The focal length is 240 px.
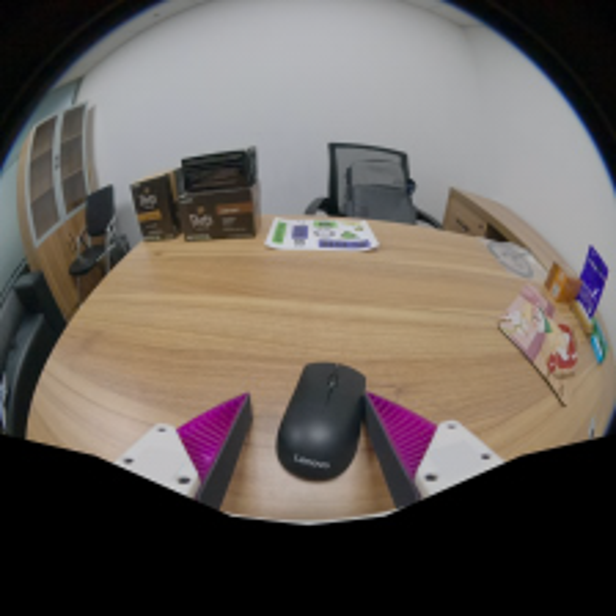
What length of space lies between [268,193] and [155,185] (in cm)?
123.4

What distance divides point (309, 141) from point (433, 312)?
1405 millimetres

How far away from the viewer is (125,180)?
1.296 metres

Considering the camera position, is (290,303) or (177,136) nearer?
(290,303)

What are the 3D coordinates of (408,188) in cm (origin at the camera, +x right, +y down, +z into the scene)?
(46.7, -55.5, 95.8)

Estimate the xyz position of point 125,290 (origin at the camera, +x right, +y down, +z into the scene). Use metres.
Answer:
(-0.306, -0.028, 0.313)

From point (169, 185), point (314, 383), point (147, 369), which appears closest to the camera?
point (314, 383)

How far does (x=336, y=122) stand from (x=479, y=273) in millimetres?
1316

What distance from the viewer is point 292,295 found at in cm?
30.8

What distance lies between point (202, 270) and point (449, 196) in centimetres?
134.6

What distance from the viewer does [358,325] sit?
0.887 ft

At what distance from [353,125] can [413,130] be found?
39.9cm

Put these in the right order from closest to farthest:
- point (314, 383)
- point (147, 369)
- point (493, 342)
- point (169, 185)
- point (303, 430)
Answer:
point (303, 430)
point (314, 383)
point (147, 369)
point (493, 342)
point (169, 185)

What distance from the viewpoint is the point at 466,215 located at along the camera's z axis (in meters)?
0.956

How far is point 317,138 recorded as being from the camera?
3.997 feet

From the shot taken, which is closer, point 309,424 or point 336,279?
point 309,424

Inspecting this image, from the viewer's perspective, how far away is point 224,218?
40.2 cm

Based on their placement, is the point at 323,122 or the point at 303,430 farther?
the point at 323,122

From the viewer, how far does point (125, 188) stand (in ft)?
4.412

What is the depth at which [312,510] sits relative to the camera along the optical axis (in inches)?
4.99

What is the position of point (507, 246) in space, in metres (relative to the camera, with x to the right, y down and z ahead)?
(0.575, -0.176, 0.494)

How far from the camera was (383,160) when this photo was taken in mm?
951

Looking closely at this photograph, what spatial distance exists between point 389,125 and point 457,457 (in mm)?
1642
